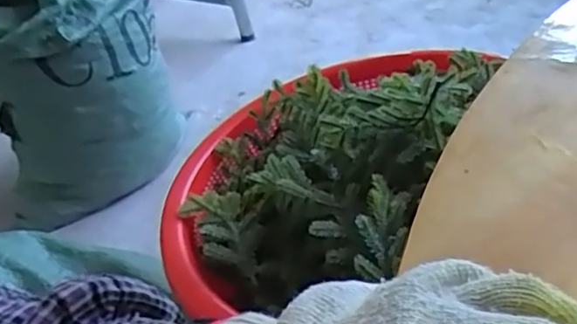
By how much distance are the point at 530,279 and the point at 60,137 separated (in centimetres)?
138.2

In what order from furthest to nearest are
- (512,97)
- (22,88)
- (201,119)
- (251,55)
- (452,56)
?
(251,55) > (201,119) > (22,88) > (452,56) > (512,97)

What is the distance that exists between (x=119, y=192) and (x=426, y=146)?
1193 mm

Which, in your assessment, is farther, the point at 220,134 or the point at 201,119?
the point at 201,119

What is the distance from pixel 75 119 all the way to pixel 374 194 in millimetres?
1105

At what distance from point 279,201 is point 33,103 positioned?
103.7 cm

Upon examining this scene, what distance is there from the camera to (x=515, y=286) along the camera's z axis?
0.219 meters

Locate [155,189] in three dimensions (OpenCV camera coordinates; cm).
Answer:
(-31.0, 7.0, 165.2)

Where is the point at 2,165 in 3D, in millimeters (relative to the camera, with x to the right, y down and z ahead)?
(-788, 12, 2010)

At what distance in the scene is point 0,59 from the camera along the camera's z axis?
1318mm

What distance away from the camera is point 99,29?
1379mm

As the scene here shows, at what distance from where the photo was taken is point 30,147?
5.039 feet

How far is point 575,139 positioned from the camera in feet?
1.126

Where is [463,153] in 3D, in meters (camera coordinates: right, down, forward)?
(0.102, -0.005, 0.354)

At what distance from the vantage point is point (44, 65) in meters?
1.383

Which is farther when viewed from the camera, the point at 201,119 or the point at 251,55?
the point at 251,55

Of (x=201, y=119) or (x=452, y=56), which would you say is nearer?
(x=452, y=56)

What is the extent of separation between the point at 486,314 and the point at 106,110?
4.370 feet

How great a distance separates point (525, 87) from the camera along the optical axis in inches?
15.56

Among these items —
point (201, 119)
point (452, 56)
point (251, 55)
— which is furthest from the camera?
point (251, 55)

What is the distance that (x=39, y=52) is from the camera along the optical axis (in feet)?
4.333

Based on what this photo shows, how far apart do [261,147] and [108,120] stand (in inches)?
33.04

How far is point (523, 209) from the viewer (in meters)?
0.311
